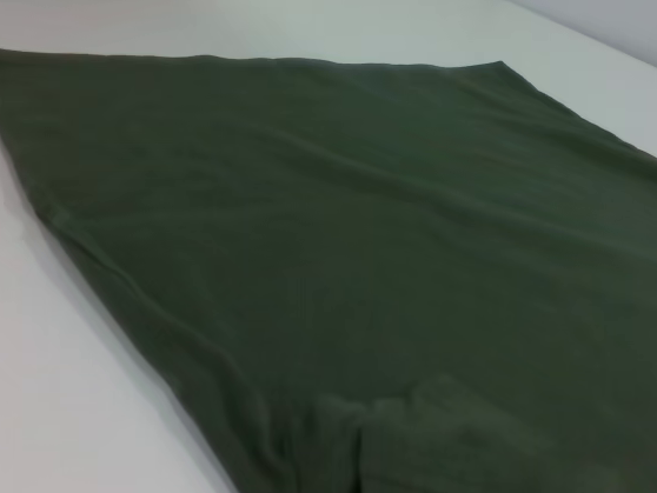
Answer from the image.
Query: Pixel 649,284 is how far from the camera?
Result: 42.4 centimetres
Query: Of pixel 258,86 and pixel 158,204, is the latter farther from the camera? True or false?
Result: false
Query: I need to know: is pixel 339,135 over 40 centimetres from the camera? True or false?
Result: true
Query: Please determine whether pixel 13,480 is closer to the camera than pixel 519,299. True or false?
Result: true
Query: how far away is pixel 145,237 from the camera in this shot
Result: 35.9 centimetres
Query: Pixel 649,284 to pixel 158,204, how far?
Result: 28.5 centimetres
